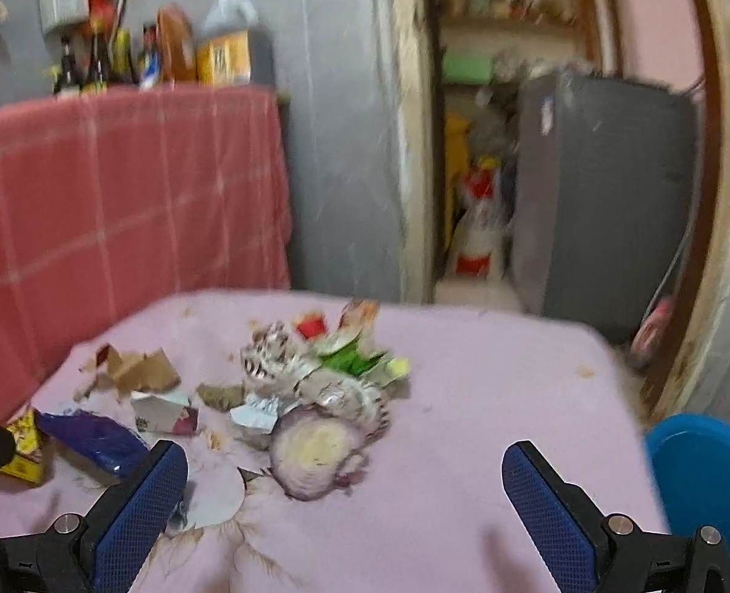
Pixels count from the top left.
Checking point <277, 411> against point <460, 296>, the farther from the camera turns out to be point <460, 296>.
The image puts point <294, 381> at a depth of 19.8 centimeters.
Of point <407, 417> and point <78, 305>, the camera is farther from point <78, 305>.
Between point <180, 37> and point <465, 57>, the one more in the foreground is point <180, 37>.
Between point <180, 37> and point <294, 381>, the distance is 67.4 centimeters.
